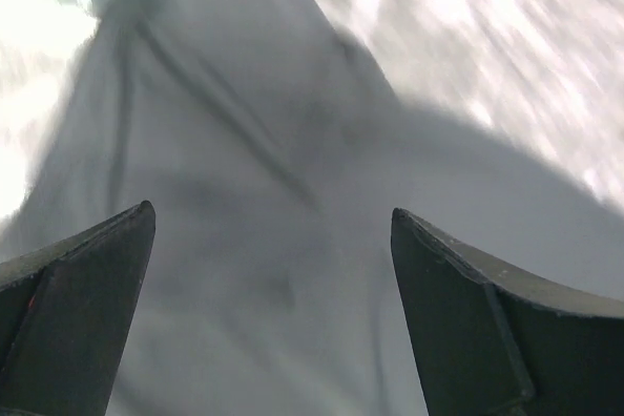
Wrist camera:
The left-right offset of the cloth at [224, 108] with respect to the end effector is 30 millimeters left.
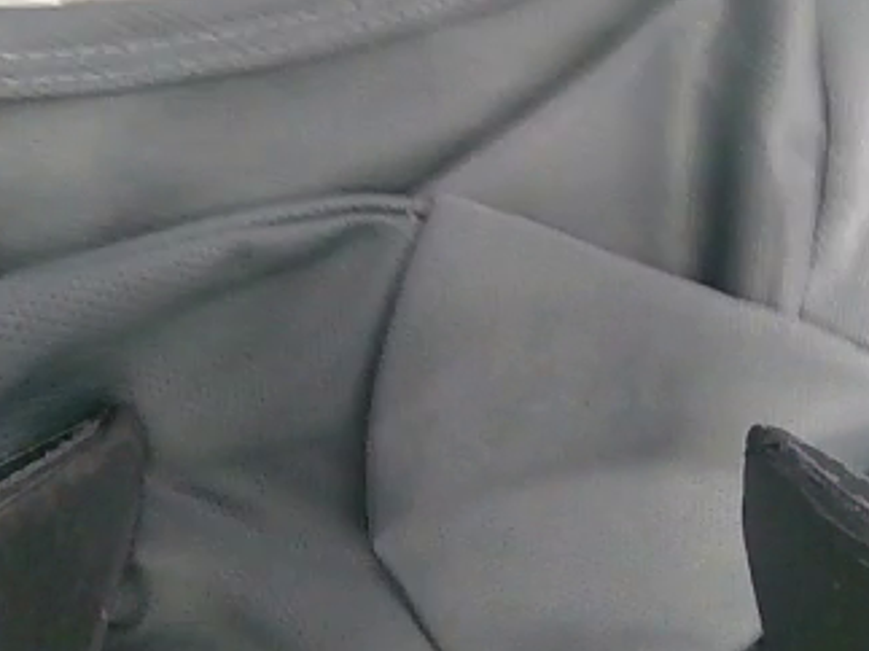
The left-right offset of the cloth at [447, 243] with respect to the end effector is 1 millimeter right.
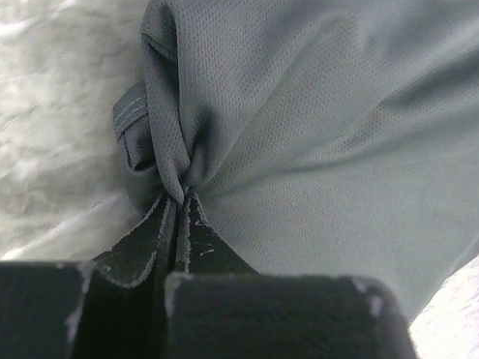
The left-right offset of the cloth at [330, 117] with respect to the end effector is 59 millimeters right.
